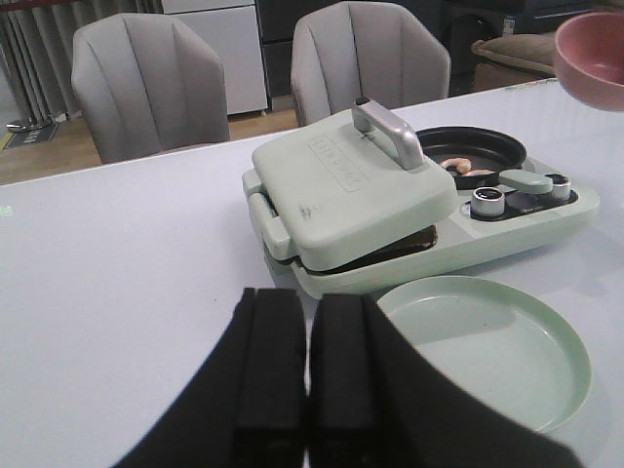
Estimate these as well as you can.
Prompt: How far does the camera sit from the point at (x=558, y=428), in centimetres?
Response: That's 34.3 cm.

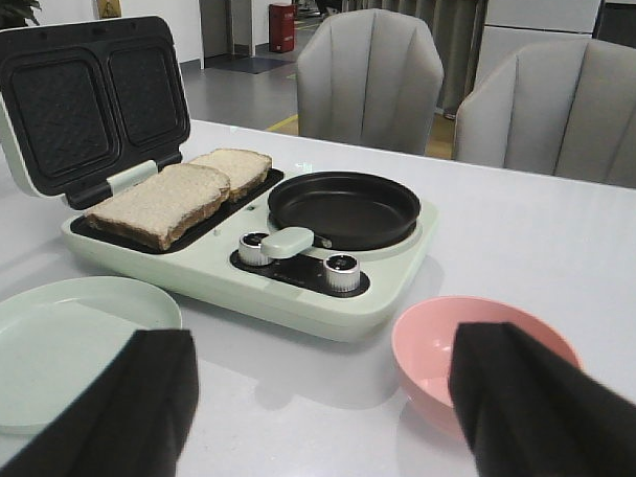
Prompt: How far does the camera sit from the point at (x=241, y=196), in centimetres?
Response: That's 59.8 cm.

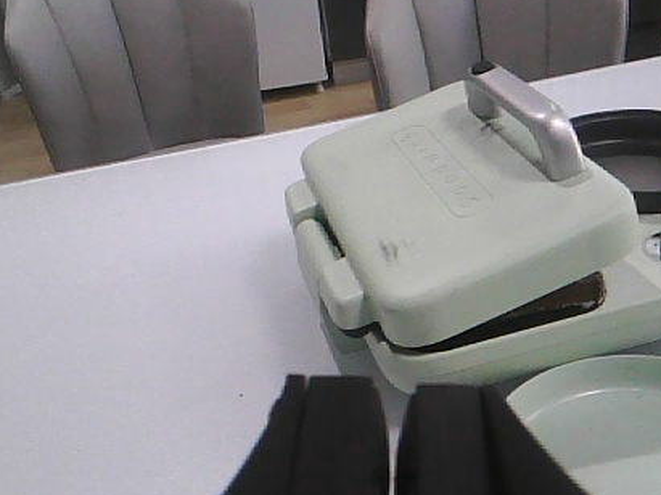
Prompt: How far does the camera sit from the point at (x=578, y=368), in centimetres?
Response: That's 47.0 cm.

